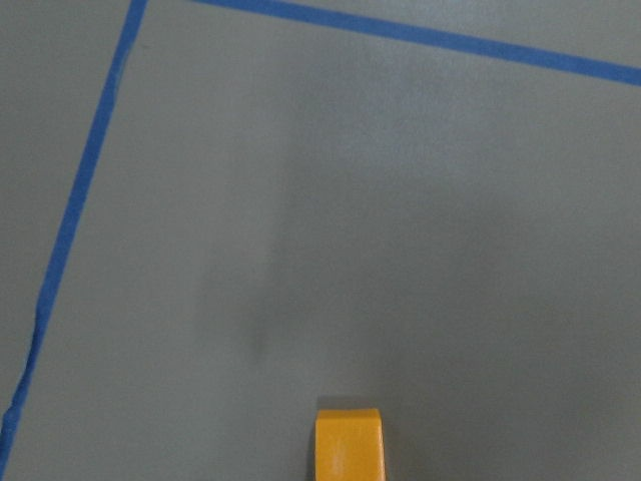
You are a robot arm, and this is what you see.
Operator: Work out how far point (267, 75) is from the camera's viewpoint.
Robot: about 25.6 cm
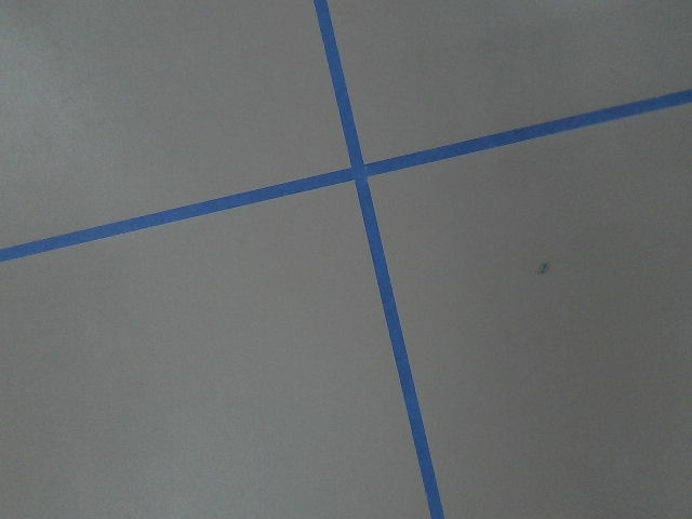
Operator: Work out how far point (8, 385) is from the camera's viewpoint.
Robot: about 40.2 cm
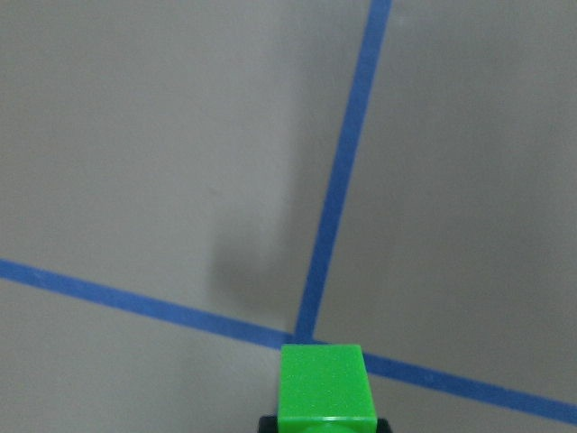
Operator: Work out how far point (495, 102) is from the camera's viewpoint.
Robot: about 22.4 cm
